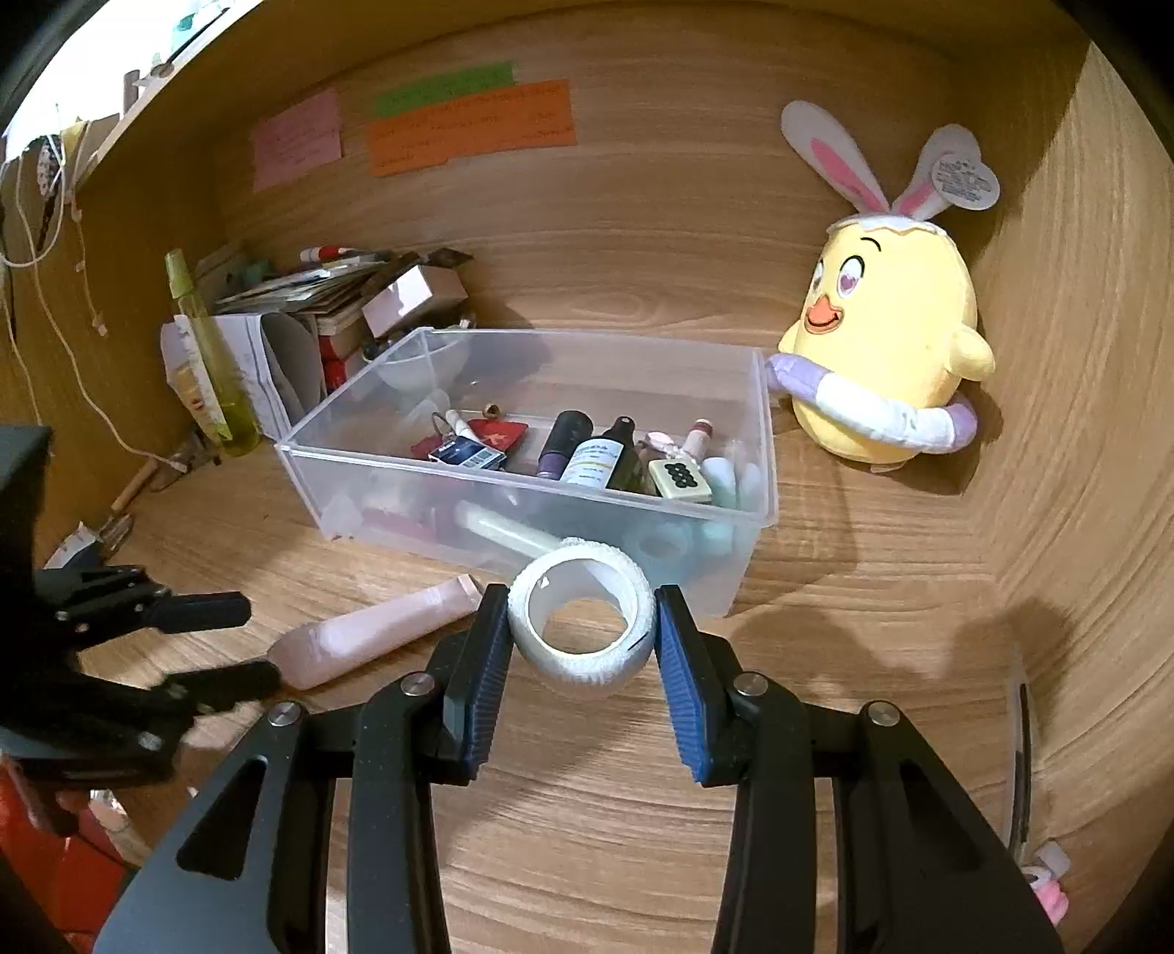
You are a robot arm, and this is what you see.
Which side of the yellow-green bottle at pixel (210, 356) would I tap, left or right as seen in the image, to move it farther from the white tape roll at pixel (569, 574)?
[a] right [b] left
[a]
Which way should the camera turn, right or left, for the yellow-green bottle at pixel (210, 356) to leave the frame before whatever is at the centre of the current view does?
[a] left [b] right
[b]
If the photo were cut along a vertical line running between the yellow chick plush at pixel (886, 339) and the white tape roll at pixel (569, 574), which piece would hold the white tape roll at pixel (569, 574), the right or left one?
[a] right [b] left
[b]
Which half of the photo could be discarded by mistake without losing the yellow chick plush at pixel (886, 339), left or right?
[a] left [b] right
[a]
